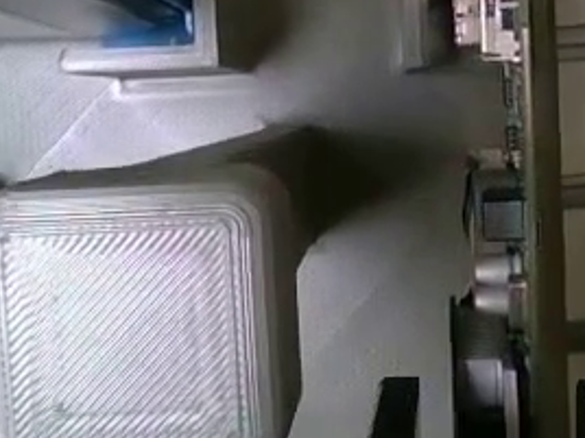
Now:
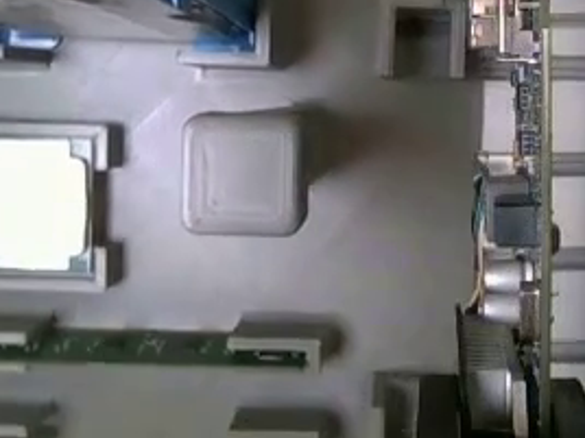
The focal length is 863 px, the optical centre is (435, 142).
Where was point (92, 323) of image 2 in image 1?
out of view
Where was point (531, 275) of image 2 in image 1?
moved
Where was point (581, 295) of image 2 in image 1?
out of view
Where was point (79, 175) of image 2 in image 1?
out of view
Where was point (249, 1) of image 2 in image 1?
out of view
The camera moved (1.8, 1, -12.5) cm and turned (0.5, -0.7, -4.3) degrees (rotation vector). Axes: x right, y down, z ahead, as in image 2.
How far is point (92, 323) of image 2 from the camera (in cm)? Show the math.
In image 1: out of view, so can't triangulate
Depth by eye ≈ 34.2 cm
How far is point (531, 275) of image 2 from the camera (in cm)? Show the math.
In image 1: it moved, so can't triangulate
Depth by eye ≈ 14.3 cm
